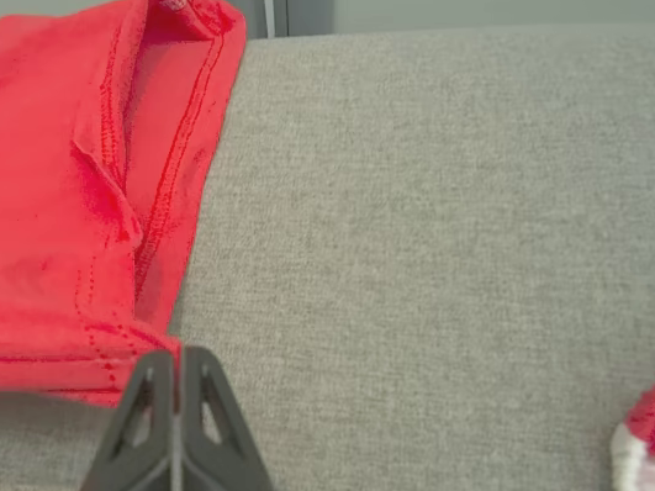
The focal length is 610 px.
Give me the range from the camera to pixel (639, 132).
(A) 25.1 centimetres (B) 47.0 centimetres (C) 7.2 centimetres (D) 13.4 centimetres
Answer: (A)
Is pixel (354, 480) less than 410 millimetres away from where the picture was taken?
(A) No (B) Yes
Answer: (B)
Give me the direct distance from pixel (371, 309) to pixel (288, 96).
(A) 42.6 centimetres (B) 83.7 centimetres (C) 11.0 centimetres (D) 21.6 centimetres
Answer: (C)
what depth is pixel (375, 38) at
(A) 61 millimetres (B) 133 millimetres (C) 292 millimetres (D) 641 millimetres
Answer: (C)
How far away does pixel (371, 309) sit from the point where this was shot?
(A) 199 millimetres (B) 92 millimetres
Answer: (A)
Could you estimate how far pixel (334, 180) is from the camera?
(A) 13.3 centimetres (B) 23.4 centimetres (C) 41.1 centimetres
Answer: (B)
